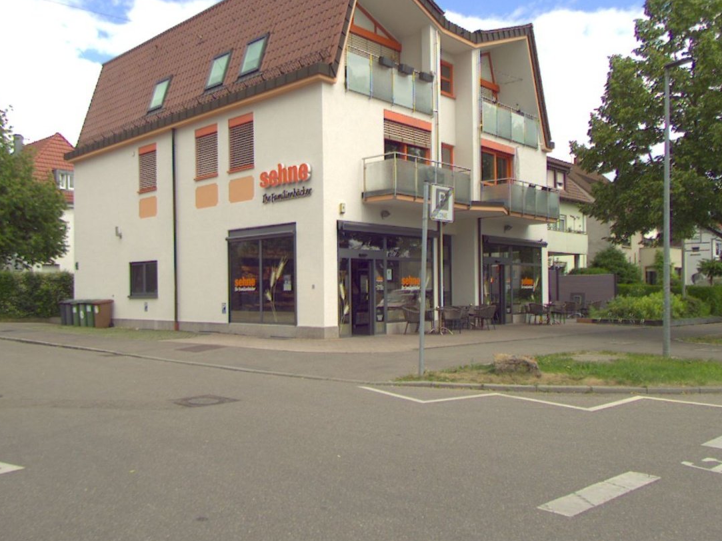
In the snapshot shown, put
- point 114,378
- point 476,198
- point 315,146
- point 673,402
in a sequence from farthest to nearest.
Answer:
point 476,198
point 315,146
point 114,378
point 673,402

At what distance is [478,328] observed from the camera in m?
21.4

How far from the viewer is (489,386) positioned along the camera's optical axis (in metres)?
10.4

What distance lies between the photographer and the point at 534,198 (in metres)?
23.9

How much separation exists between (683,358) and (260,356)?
8275mm

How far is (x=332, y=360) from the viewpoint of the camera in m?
13.1

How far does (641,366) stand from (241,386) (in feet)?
20.7

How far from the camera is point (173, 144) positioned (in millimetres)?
21927

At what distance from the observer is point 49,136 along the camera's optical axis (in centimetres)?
4169

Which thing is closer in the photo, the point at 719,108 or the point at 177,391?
the point at 177,391

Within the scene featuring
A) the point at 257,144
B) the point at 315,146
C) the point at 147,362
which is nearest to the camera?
the point at 147,362

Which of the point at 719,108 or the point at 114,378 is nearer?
the point at 114,378

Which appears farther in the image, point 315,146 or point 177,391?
point 315,146

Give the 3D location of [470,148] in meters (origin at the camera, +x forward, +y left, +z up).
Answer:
(23.54, -3.68, 4.05)

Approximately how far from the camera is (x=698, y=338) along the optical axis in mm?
18707

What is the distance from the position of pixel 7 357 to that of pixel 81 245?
43.6 ft

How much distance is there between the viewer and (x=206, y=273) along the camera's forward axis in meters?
20.8

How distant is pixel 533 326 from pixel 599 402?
1355cm

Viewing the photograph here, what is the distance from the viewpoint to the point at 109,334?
20.5m

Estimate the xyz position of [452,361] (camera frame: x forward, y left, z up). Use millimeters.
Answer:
(12812, -1695, -1655)

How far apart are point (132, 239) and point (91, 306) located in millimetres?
3137

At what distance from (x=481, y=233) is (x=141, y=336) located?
39.2ft

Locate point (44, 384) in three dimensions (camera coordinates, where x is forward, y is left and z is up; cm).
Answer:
(986, 497, -173)
